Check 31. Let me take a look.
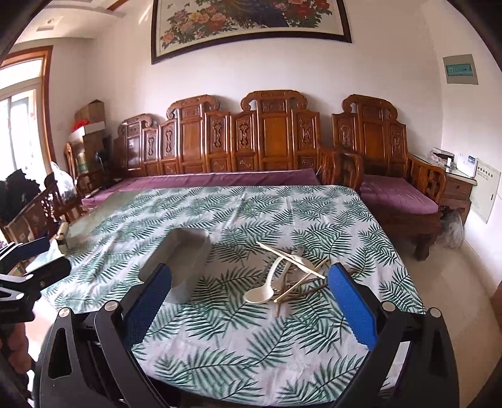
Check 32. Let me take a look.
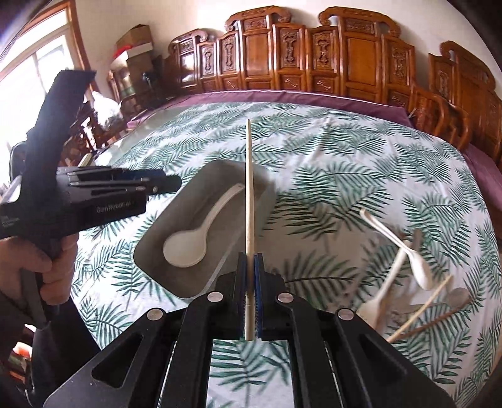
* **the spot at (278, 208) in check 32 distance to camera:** 1 foot.
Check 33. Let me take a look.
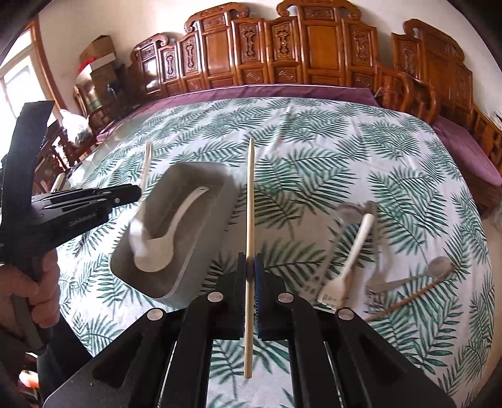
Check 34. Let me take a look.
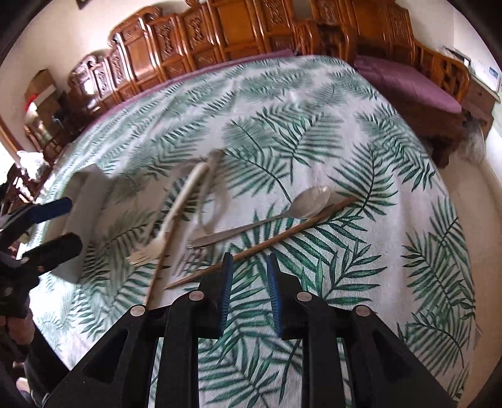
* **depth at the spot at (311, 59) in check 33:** 3 feet.
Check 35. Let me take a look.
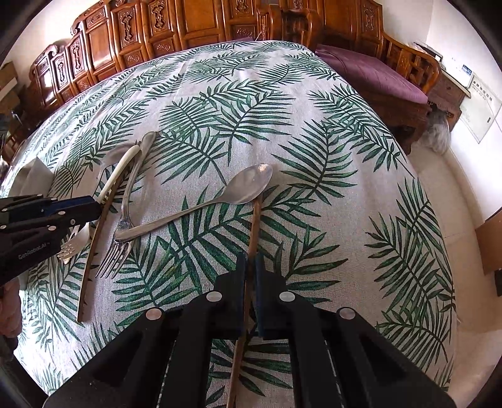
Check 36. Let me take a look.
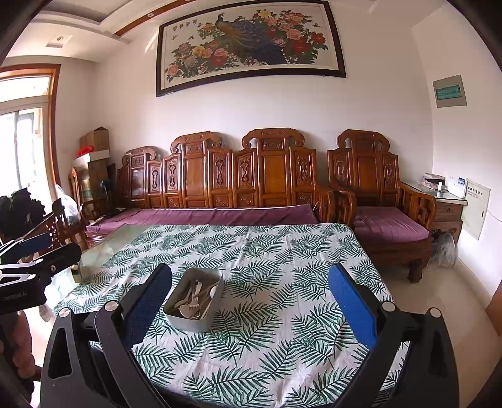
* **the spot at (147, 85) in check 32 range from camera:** 4 feet.
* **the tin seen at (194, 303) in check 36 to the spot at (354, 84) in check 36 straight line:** 6 feet.
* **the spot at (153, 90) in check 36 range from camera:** 5 feet.
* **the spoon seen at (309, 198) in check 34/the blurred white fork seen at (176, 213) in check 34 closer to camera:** The spoon.
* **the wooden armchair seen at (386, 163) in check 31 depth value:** 4 feet.
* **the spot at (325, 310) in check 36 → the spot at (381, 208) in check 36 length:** 4 feet.
